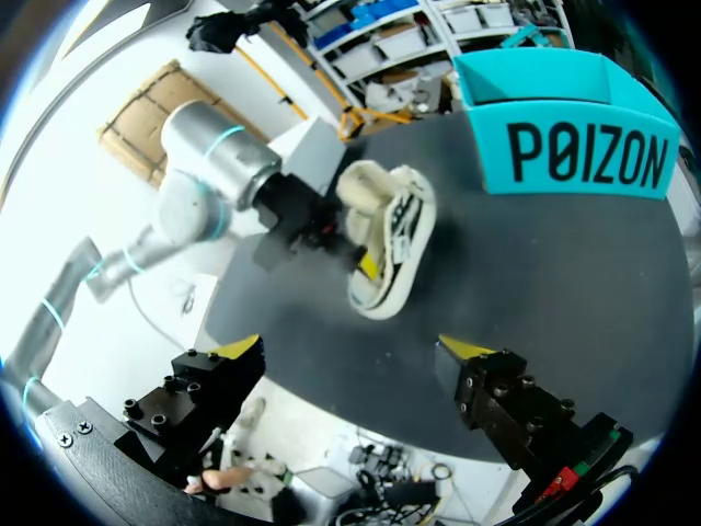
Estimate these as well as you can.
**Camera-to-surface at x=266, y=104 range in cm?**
161.2

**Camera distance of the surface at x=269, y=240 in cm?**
25.7

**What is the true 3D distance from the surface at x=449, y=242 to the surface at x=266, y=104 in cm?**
205.5

